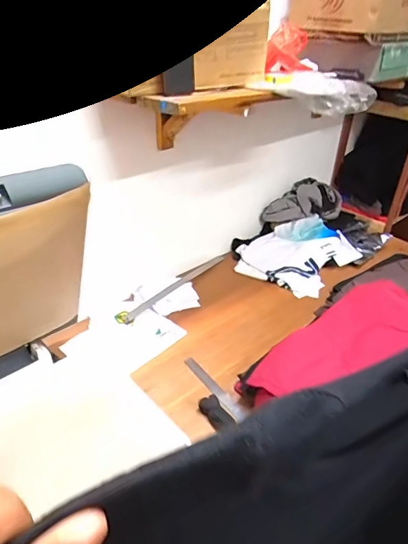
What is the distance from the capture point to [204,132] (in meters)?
1.43

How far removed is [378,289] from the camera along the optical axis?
1123 mm

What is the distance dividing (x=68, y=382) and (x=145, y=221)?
63.8cm

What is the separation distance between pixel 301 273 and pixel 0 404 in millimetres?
1027

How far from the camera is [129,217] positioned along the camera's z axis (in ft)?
4.48

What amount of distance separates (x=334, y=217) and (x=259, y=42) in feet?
2.94

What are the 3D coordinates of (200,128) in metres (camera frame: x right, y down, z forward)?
(-0.011, -0.508, 1.413)

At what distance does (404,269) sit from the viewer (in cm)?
145.6

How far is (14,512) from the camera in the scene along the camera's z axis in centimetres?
11.3

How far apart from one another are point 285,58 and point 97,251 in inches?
31.21

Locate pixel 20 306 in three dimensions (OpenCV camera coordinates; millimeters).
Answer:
(-374, 71, 816)

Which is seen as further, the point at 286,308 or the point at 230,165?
the point at 230,165

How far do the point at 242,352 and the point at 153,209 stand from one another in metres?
0.61

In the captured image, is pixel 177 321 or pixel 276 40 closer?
pixel 276 40

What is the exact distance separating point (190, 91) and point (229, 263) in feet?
2.51

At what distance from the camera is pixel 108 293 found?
1319mm

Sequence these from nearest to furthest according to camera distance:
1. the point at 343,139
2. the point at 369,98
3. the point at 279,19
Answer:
the point at 369,98 < the point at 279,19 < the point at 343,139

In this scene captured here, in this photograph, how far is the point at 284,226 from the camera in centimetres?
158.5

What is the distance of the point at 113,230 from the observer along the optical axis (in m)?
1.34

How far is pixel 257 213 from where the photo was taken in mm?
1637

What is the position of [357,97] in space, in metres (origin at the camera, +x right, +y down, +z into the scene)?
(0.369, -0.418, 0.961)

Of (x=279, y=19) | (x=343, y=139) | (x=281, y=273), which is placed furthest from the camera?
(x=343, y=139)

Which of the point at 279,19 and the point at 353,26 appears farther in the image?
the point at 279,19
